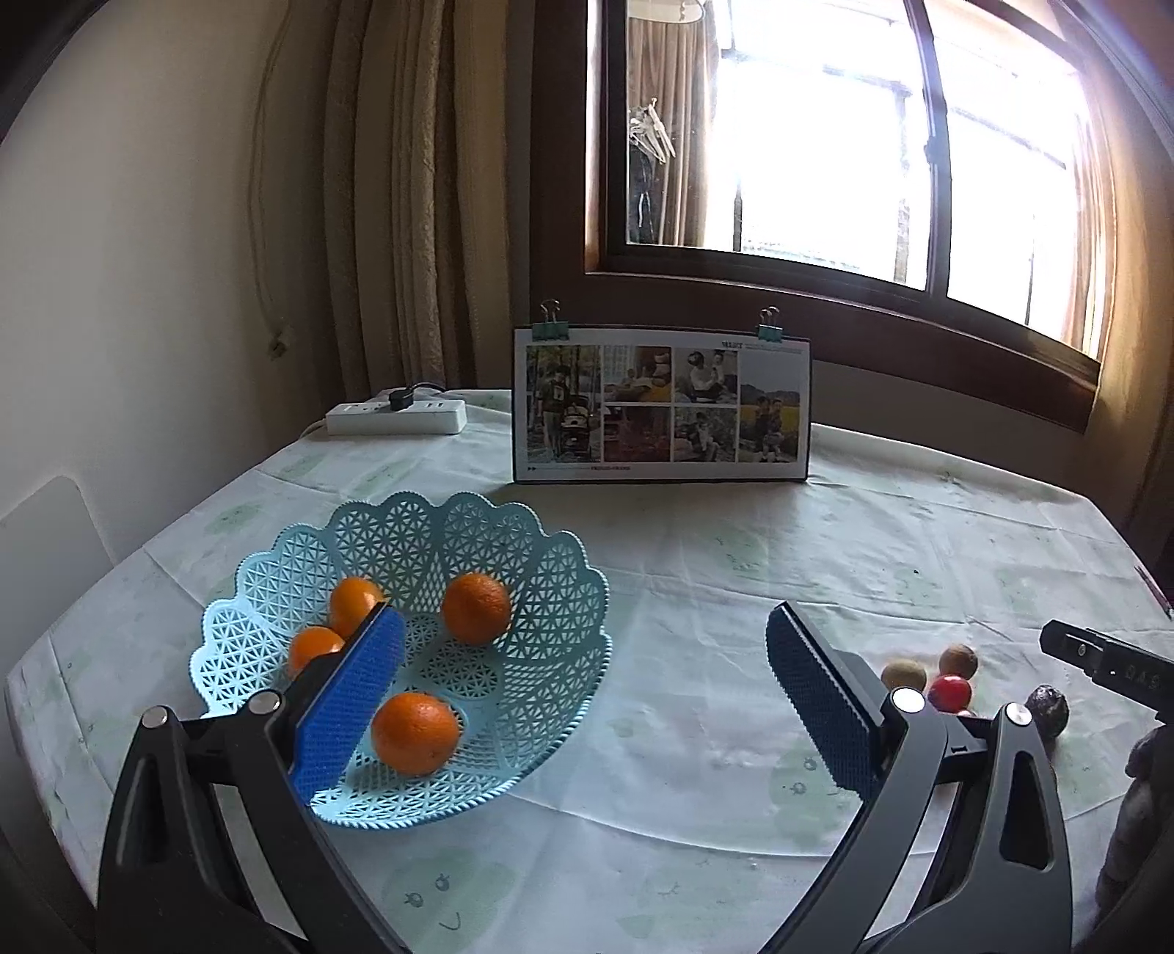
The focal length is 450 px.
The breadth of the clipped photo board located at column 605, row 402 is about 14 centimeters.
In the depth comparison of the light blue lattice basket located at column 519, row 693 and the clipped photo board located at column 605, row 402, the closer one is the light blue lattice basket.
